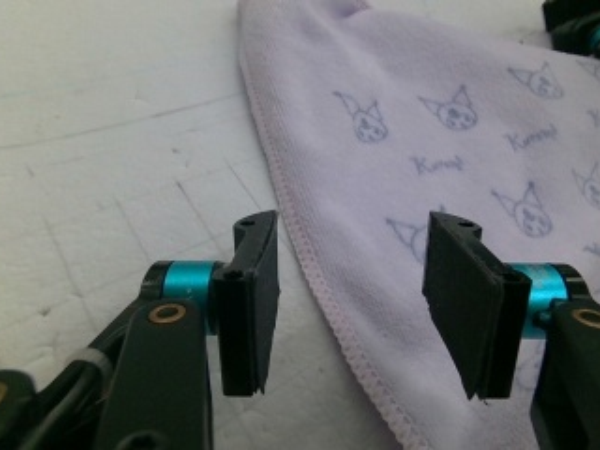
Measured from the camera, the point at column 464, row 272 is 0.081 metres away.
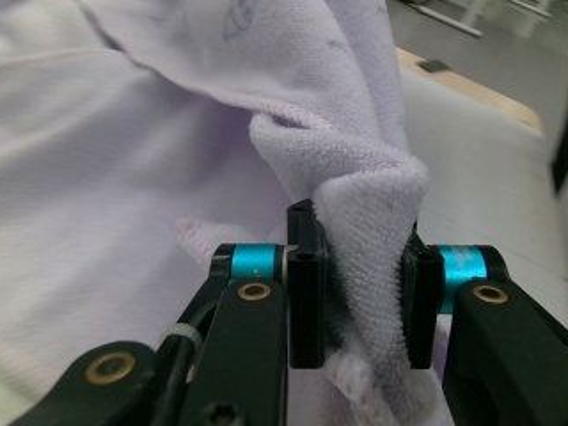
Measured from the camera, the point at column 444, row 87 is 0.359 metres away.
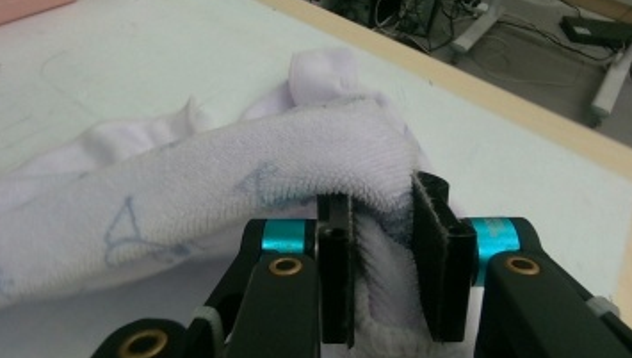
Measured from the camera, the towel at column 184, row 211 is 0.112 metres away.
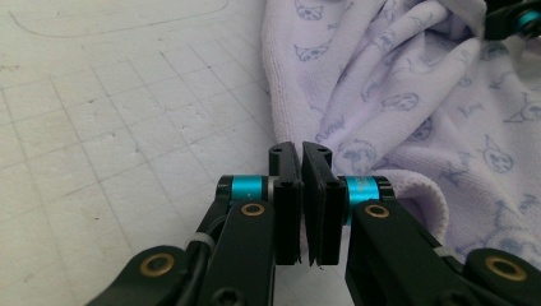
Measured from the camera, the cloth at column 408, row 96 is 0.165 metres away.
